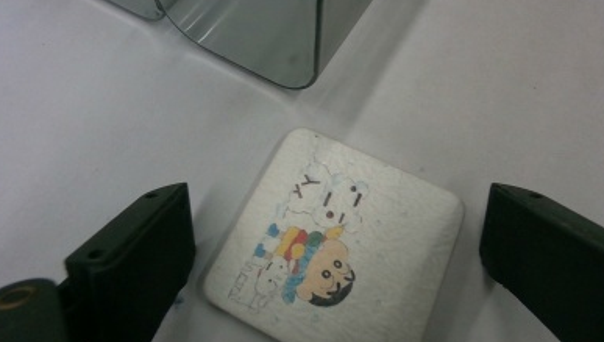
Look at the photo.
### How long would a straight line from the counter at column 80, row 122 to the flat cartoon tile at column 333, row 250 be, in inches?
3.8 in

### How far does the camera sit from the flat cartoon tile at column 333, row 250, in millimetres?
Looks like 95 mm.

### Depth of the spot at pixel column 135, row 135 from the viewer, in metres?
0.116 m or so.

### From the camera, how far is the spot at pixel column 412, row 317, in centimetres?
8.8 cm.

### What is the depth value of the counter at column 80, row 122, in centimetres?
Its depth is about 11.8 cm.

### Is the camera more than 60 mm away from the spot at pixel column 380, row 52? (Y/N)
Y

